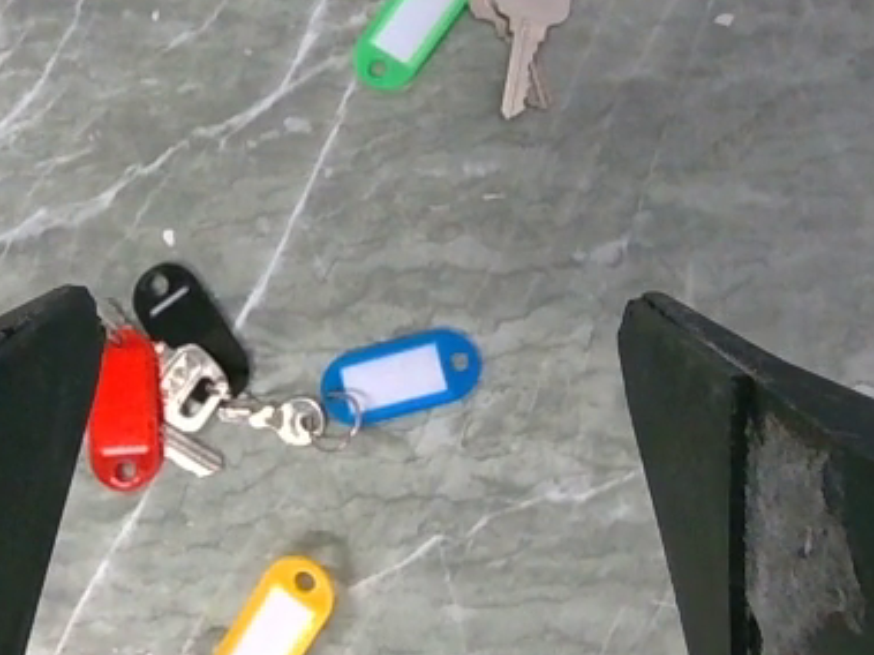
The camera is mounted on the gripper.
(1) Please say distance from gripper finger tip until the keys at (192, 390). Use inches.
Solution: 5.8
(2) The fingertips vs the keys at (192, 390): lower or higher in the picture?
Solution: higher
